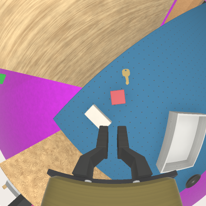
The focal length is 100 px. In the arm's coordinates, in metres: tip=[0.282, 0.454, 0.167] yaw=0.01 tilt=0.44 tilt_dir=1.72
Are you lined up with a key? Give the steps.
Key: at (126, 75)
Where the gripper would land: (116, 115)
Error right in the image ≈ 0.024 m
Error up in the image ≈ 0.098 m
Image right, in the arm's axes = (cos(yaw), sin(yaw)) = (cos(0.01), sin(0.01)) = (1.000, 0.010)
Image up, in the arm's axes = (-sin(yaw), cos(yaw)) = (-0.010, 1.000)
Move = error right * image right + error up * image up = 0.024 * (1.000, 0.010) + 0.098 * (-0.010, 1.000) = (0.023, 0.098) m
New position = tip + move = (0.282, 0.454) + (0.023, 0.098) = (0.305, 0.552) m
Length of the move = sqrt(0.023^2 + 0.098^2) = 0.101 m
Lined up (within 0.02 m)? 0.101 >= 0.02, so no
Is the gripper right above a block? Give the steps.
Block: at (97, 116)
Where the gripper would land: (116, 115)
Error right in the image ≈ -0.042 m
Error up in the image ≈ -0.002 m
Image right, in the arm's axes = (cos(yaw), sin(yaw)) = (cos(0.01), sin(0.01)) = (1.000, 0.010)
Image up, in the arm's axes = (-sin(yaw), cos(yaw)) = (-0.010, 1.000)
Move = error right * image right + error up * image up = -0.042 * (1.000, 0.010) + (-0.002) * (-0.010, 1.000) = (-0.042, -0.002) m
New position = tip + move = (0.282, 0.454) + (-0.042, -0.002) = (0.240, 0.452) m
Length of the move = sqrt((-0.042)^2 + (-0.002)^2) = 0.042 m
Lined up (within 0.02 m)? 0.042 >= 0.02, so no
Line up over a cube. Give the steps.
Cube: at (118, 97)
Where the gripper would land: (116, 115)
Error right in the image ≈ 0.004 m
Error up in the image ≈ 0.044 m
Image right, in the arm's axes = (cos(yaw), sin(yaw)) = (cos(0.01), sin(0.01)) = (1.000, 0.010)
Image up, in the arm's axes = (-sin(yaw), cos(yaw)) = (-0.010, 1.000)
Move = error right * image right + error up * image up = 0.004 * (1.000, 0.010) + 0.044 * (-0.010, 1.000) = (0.004, 0.044) m
New position = tip + move = (0.282, 0.454) + (0.004, 0.044) = (0.286, 0.498) m
Length of the move = sqrt(0.004^2 + 0.044^2) = 0.044 m
Lined up already (within 0.02 m)? 0.044 >= 0.02, so no
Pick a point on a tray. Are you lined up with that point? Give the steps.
Tray: at (182, 141)
Where the gripper would land: (116, 115)
Error right in the image ≈ 0.205 m
Error up in the image ≈ -0.086 m
Image right, in the arm's axes = (cos(yaw), sin(yaw)) = (cos(0.01), sin(0.01)) = (1.000, 0.010)
Image up, in the arm's axes = (-sin(yaw), cos(yaw)) = (-0.010, 1.000)
Move = error right * image right + error up * image up = 0.205 * (1.000, 0.010) + (-0.086) * (-0.010, 1.000) = (0.206, -0.084) m
New position = tip + move = (0.282, 0.454) + (0.206, -0.084) = (0.488, 0.370) m
Length of the move = sqrt(0.206^2 + (-0.084)^2) = 0.222 m
Lined up (within 0.02 m)? 0.222 >= 0.02, so no
